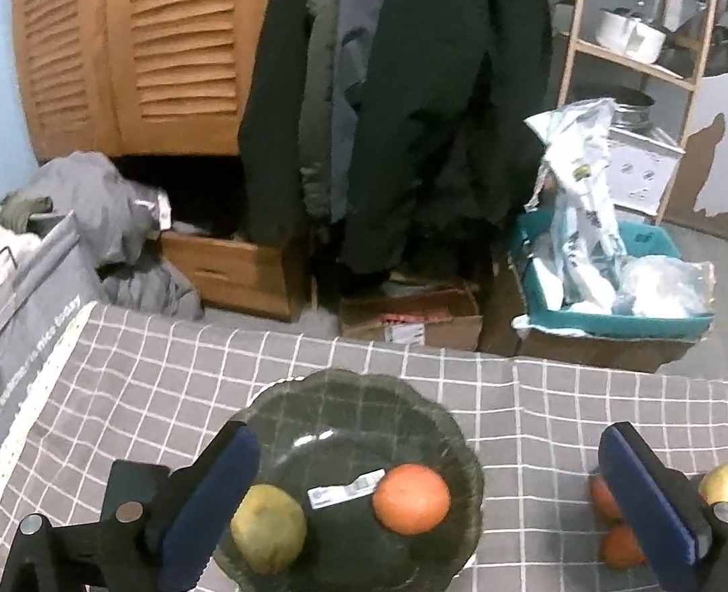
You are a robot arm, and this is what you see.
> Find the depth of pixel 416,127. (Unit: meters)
About 0.501 meters from the camera.
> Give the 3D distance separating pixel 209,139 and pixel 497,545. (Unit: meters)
They're about 0.770 meters apart.
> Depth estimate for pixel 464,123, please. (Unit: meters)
It's 0.616 meters away.
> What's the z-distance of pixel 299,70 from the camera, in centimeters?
Maybe 52.5 centimeters.
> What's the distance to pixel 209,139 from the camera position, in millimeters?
Approximately 704 millimeters.
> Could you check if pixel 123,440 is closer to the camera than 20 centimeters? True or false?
False
